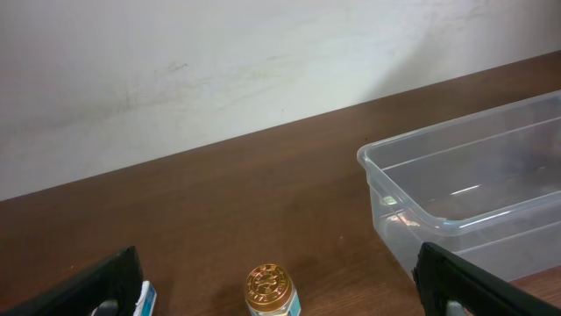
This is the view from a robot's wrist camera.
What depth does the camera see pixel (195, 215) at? I'd estimate 41.0 centimeters.
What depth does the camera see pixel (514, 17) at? I'd estimate 65.1 centimeters.
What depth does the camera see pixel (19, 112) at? I'd estimate 51.1 centimeters.
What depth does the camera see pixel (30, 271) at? I'd estimate 37.2 centimeters.
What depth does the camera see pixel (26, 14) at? I'd estimate 45.6 centimeters.
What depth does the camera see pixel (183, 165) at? I'd estimate 55.6 centimeters.
